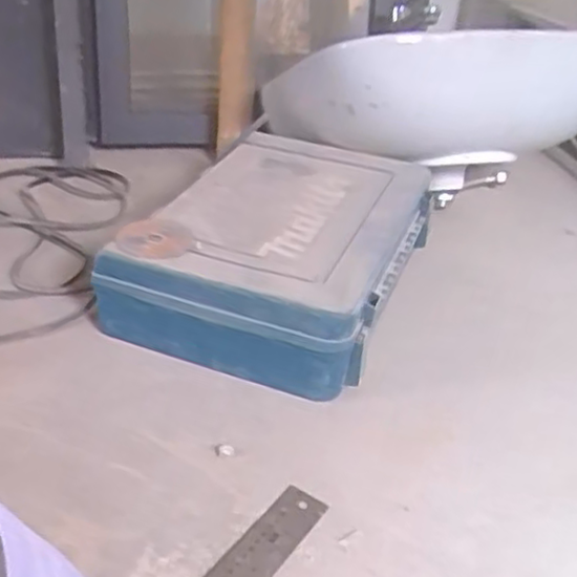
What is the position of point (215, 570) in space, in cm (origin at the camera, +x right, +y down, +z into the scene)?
(-6.0, 23.3, 59.4)

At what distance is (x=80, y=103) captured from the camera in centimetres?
121.0

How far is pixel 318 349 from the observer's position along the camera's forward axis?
75.8 centimetres

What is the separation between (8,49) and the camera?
3.856 feet

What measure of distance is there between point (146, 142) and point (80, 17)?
10.12 inches

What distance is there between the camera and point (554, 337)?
96.7cm

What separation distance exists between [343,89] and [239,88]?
31.2 cm

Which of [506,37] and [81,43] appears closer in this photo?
[506,37]

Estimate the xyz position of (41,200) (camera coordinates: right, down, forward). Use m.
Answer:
(-0.382, -0.135, 1.118)

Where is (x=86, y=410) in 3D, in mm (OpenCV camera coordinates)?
(-210, 127, 745)

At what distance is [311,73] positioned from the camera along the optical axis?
1.03 m

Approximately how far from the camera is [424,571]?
24.34 inches

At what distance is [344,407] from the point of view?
786mm

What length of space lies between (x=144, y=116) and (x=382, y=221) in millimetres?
575

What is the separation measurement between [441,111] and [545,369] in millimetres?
371

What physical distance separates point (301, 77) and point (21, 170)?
1.568 feet

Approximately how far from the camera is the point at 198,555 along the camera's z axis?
23.93 inches

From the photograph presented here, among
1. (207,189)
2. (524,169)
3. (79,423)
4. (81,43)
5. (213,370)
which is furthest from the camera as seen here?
(524,169)

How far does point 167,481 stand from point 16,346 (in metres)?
0.27

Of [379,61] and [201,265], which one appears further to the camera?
[379,61]

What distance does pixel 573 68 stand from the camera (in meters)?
1.01

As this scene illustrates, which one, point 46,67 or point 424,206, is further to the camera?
point 46,67

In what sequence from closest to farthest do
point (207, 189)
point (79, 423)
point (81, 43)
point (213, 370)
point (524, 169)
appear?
point (79, 423), point (213, 370), point (207, 189), point (81, 43), point (524, 169)
